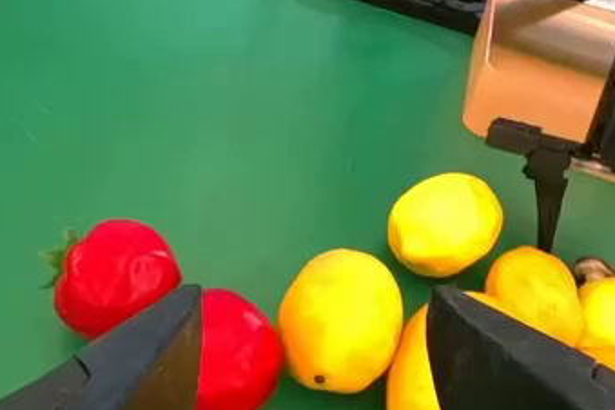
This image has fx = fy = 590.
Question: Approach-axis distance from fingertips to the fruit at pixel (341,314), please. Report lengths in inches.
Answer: 6.5 inches.

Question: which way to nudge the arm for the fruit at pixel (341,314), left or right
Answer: Right, I think.

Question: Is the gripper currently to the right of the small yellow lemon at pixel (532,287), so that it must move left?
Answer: No

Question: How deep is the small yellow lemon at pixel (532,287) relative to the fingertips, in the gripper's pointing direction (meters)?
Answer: I'd say 0.217 meters.

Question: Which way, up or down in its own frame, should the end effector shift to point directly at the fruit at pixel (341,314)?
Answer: The gripper should go down.

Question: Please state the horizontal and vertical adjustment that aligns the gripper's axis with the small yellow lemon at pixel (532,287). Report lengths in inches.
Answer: Go 5.9 inches right and 4.1 inches down.

